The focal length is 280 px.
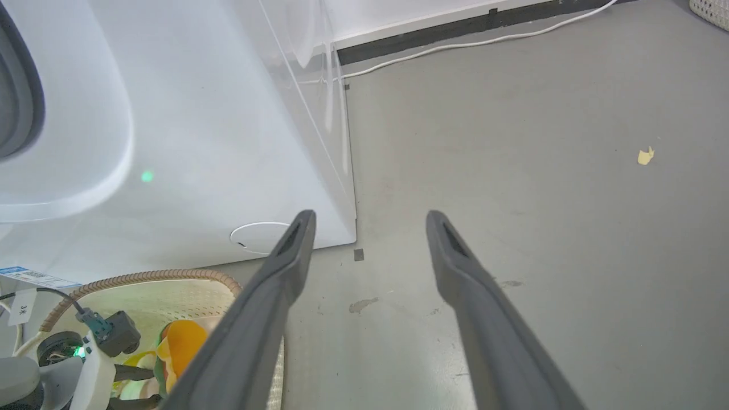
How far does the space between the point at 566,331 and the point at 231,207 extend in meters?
0.460

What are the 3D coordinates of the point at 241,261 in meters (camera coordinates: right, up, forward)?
(-0.211, -0.061, 0.476)

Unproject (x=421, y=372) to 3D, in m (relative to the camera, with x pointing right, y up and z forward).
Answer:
(0.076, -0.198, 0.376)

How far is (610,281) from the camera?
384mm

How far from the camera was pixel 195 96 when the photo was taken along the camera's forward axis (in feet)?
0.718

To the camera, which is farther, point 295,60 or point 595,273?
point 595,273

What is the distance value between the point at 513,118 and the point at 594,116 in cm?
14.0

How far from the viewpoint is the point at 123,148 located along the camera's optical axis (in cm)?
25.0

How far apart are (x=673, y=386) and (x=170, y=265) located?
2.303 ft

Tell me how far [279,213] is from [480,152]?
0.366 m

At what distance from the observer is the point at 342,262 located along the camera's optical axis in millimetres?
475

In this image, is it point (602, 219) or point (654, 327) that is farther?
point (602, 219)

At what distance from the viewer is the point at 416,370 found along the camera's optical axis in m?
0.378

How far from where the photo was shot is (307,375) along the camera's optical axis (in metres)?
0.402

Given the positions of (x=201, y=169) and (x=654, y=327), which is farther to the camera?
(x=654, y=327)

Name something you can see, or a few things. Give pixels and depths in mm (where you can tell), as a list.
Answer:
- white cable (449, 46)
- yellow scrap (644, 155): 456 mm

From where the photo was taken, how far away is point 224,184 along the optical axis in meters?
0.304

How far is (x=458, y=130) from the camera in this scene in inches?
20.75
